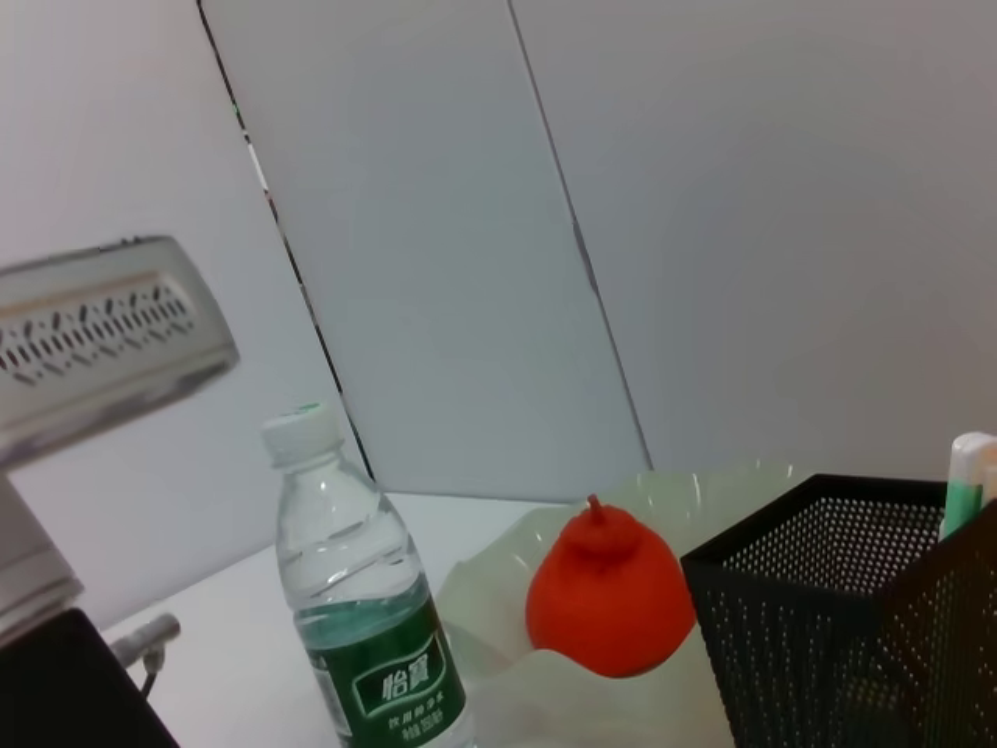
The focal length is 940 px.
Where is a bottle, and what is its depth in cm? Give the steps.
Position in the image: (363, 610)
Endpoints: (290, 611), (423, 565)
Size in pixels = √((423 - 290)² + (611 - 565)²) = 141 px
Real size ≈ 5.9 cm
Distance from the camera = focal length × real size / size in pixels = 940 × 5.9 / 141 = 39.3 cm
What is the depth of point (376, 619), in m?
0.40
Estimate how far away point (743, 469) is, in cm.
53.6
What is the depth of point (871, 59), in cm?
45.8
